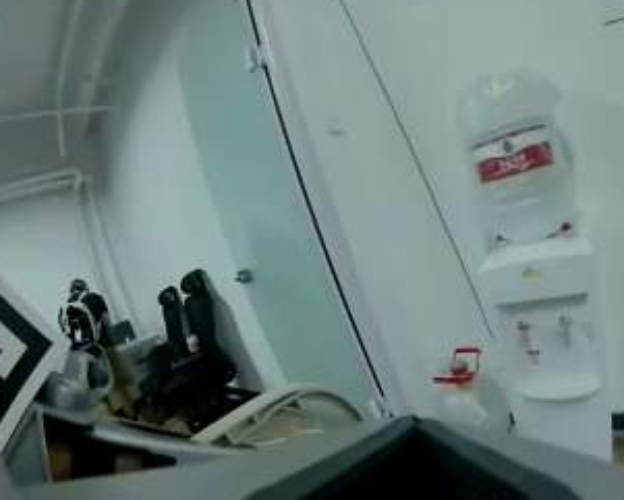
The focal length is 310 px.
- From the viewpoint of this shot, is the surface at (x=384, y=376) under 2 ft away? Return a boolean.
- False
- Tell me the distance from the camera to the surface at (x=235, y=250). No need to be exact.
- The surface at (x=235, y=250) lies at roughly 6 ft from the camera.
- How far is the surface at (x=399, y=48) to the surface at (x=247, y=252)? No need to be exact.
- Measured in 3D, the distance from the surface at (x=399, y=48) to the surface at (x=247, y=252) is 4 ft.
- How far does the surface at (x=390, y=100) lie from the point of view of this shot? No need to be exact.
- The range from the camera to the surface at (x=390, y=100) is 3 ft.
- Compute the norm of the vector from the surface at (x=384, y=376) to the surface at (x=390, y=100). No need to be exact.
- The straight-line distance between the surface at (x=384, y=376) and the surface at (x=390, y=100) is 3 ft.
